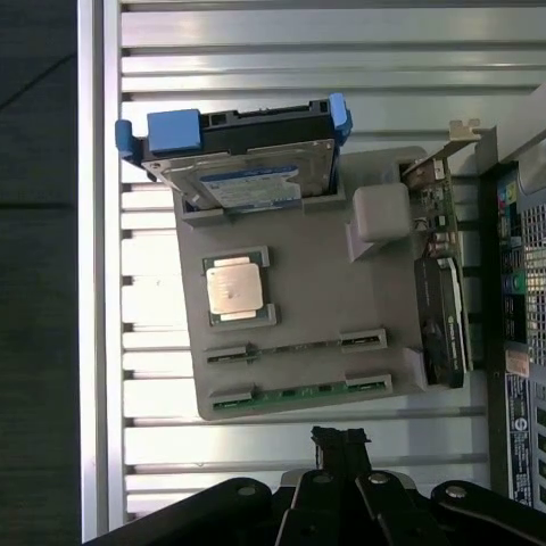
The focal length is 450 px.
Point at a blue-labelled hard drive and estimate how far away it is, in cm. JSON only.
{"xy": [236, 162], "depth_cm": 24.2}
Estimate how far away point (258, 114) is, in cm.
23.2
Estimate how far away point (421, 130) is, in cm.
39.0
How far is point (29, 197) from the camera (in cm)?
123.0
